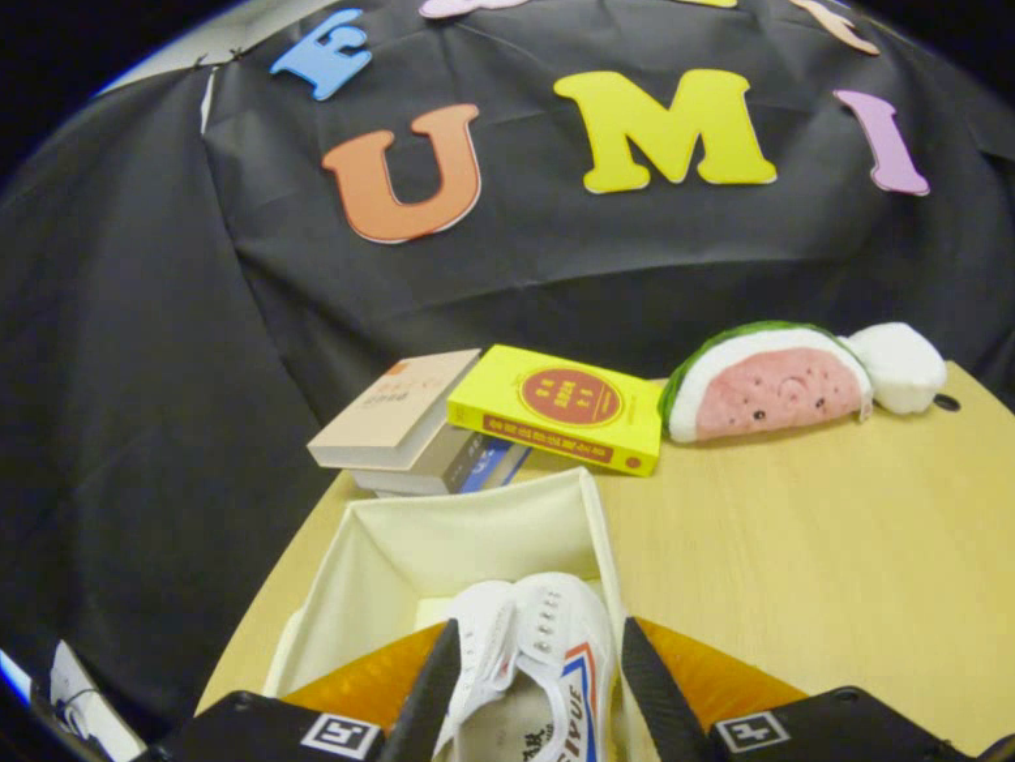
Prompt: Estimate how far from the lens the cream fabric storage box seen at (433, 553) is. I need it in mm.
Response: The camera is 318 millimetres from the cream fabric storage box seen at (433, 553).

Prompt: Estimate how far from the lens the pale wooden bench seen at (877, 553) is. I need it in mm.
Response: The camera is 297 millimetres from the pale wooden bench seen at (877, 553).

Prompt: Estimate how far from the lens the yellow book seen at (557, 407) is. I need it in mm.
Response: The camera is 493 millimetres from the yellow book seen at (557, 407).

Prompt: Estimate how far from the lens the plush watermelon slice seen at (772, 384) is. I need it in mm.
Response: The camera is 446 millimetres from the plush watermelon slice seen at (772, 384).

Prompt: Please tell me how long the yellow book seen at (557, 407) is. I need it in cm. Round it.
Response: Maybe 25 centimetres.

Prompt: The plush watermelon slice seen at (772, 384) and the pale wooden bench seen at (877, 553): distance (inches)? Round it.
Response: Looks like 10 inches.

